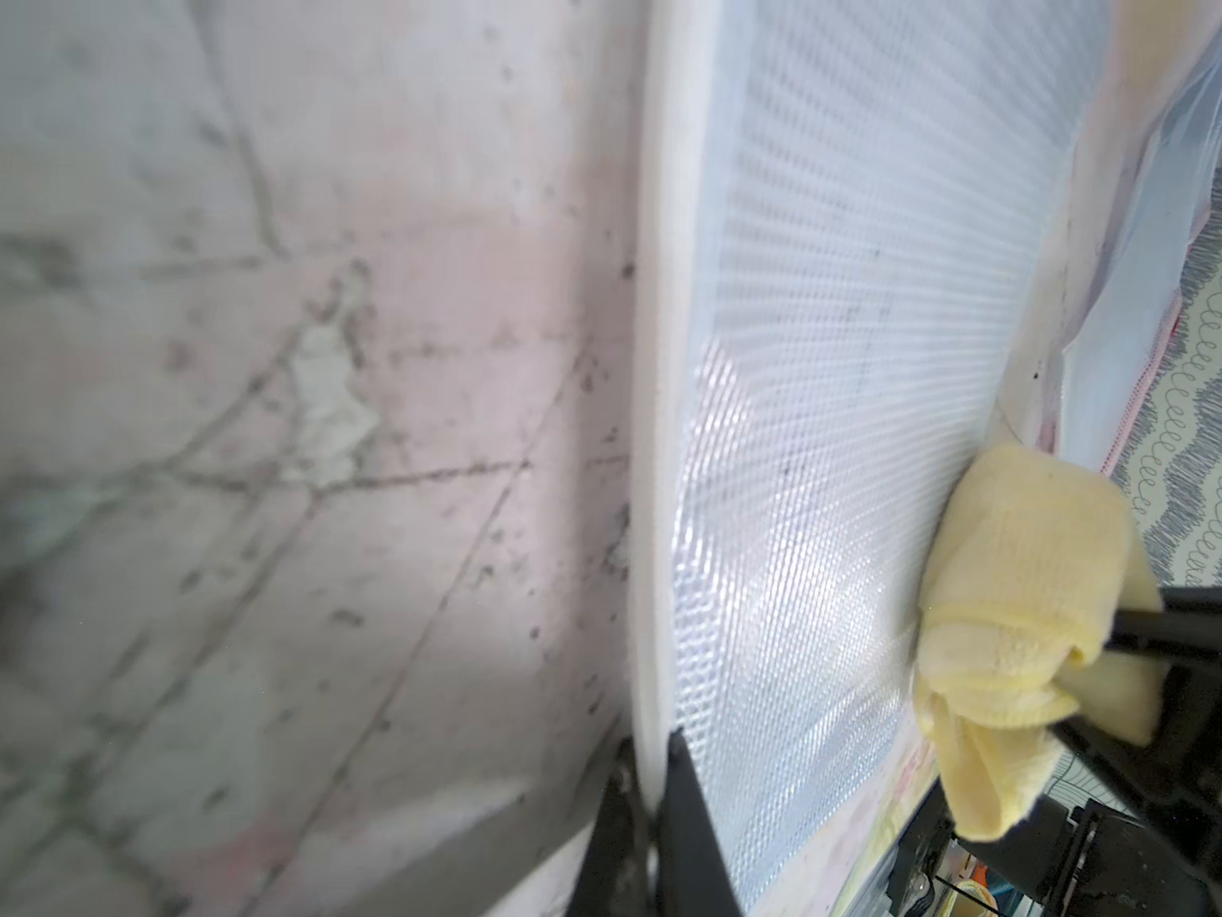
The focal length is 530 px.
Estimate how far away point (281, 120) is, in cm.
3.7
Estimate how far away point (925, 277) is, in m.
0.10
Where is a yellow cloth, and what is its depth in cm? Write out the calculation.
Pixel: (1035, 561)
Edges: (1029, 810), (1054, 458)
Span in pixels = √((1054 - 1029)² + (810 - 458)²) = 353 px
Real span ≈ 10.6 cm
Distance from the camera = focal length · real span / span in pixels = 530 · 10.6 / 353 = 15.9 cm
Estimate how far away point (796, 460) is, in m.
0.10
